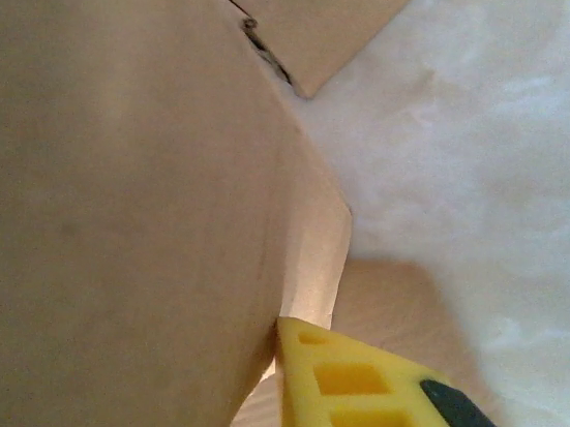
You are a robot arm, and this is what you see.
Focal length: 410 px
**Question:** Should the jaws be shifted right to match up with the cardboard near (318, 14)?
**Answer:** yep

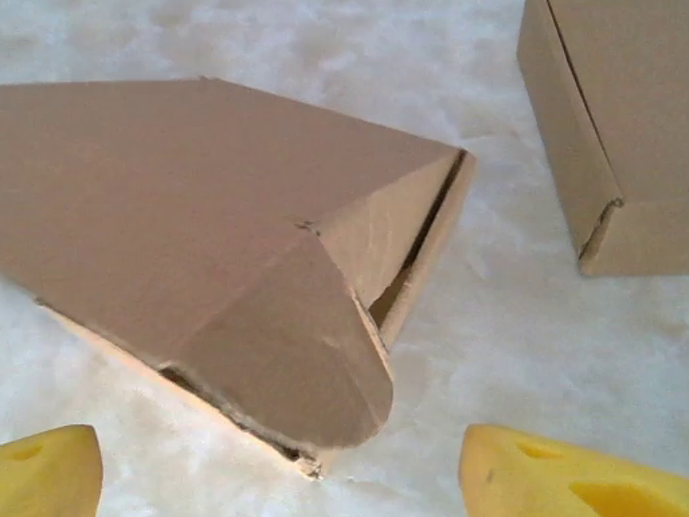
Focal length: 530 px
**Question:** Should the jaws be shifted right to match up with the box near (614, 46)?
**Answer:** yep

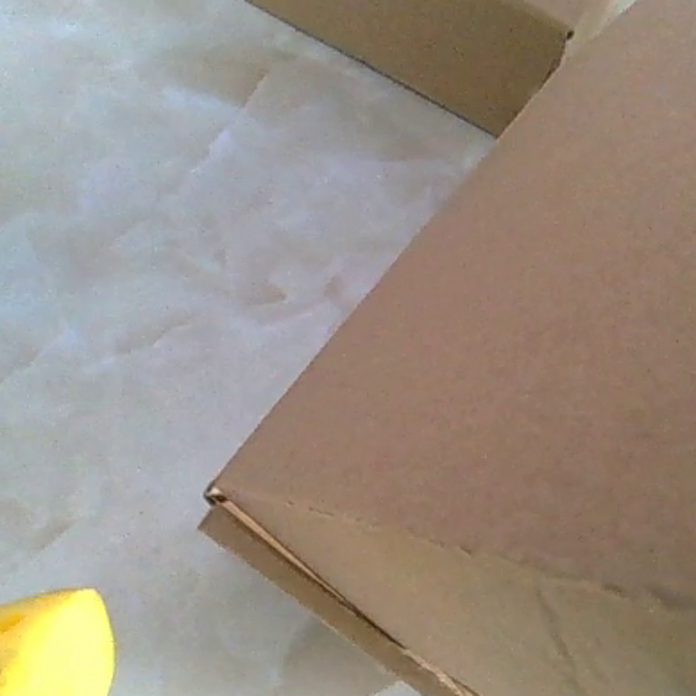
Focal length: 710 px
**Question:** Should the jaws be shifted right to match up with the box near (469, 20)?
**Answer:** yep

